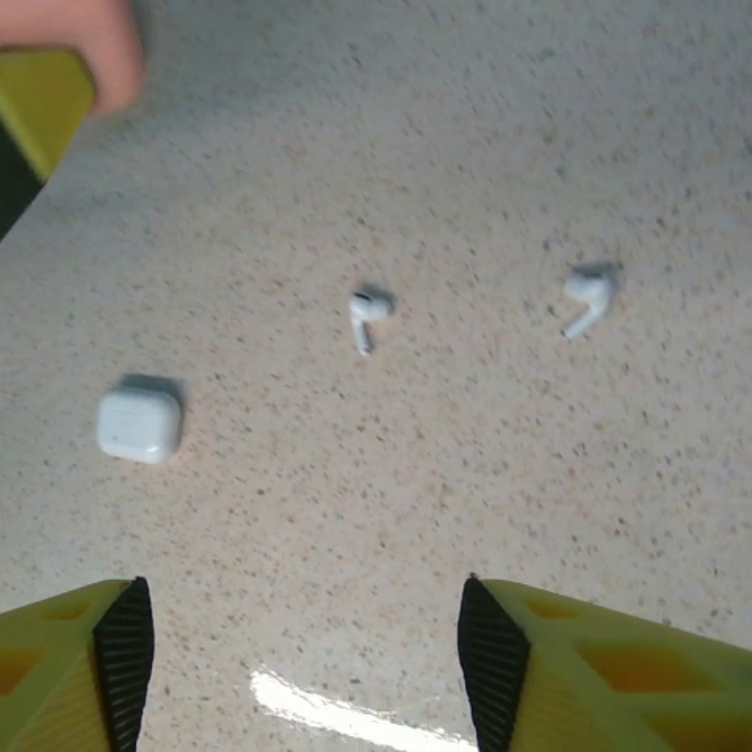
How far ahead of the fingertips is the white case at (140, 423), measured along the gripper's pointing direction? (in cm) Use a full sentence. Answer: Looking down the gripper's axis, the fingertips are behind the white case by 25.2 centimetres.
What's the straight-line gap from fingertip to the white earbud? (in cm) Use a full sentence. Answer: From the fingertips, the distance to the white earbud comes to 24.2 centimetres.
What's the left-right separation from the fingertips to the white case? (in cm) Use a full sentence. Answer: With respect to the gripper tips, the lateral displacement of the white case is 9.6 centimetres left.
